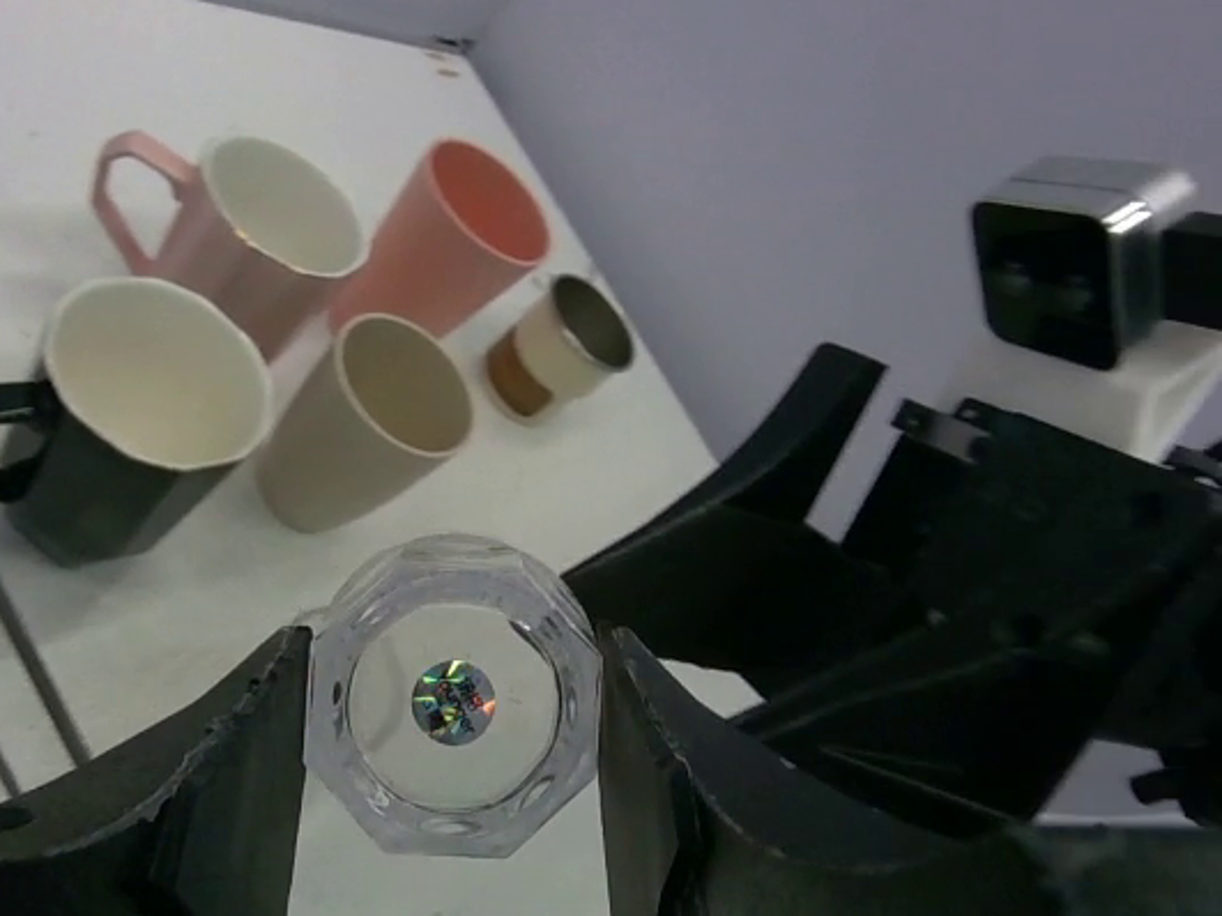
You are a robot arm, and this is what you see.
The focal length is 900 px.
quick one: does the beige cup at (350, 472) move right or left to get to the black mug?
Left.

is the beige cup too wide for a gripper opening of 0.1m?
Nope.

